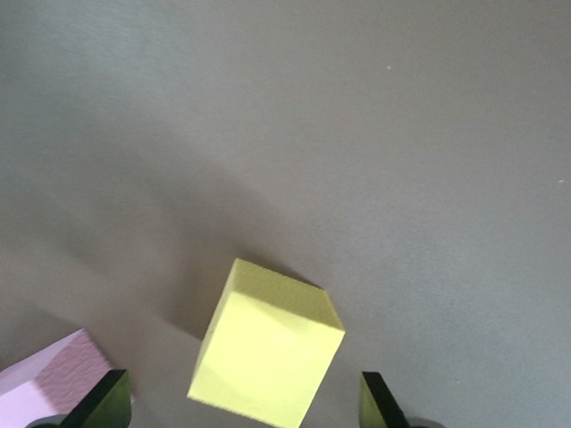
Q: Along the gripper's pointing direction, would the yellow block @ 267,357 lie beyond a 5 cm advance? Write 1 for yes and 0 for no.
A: 0
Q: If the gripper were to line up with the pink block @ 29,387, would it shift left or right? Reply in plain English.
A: Compared with the jaws, the pink block @ 29,387 is off to the left.
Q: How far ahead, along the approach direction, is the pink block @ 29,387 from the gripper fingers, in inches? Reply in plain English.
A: In the pointing direction, the distance still to close between the jaws and the pink block @ 29,387 is 1.1 in.
